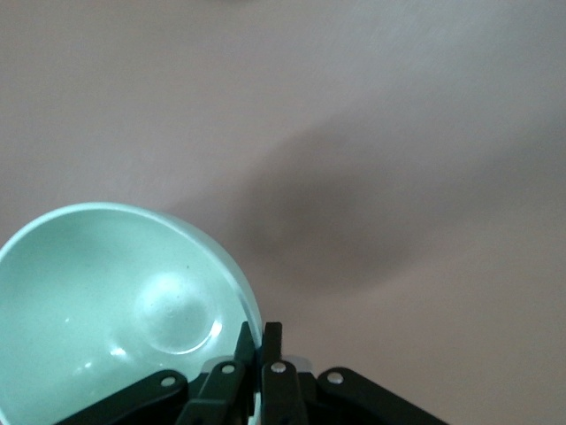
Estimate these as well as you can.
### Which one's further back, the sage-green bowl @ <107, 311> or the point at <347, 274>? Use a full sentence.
Of the two, the sage-green bowl @ <107, 311> and the point at <347, 274>, the farther is the point at <347, 274>.

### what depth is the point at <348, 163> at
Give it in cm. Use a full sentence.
The camera depth at the point at <348, 163> is 26.6 cm.

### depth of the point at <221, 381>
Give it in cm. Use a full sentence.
The distance from the camera to the point at <221, 381> comes out to 11.0 cm.

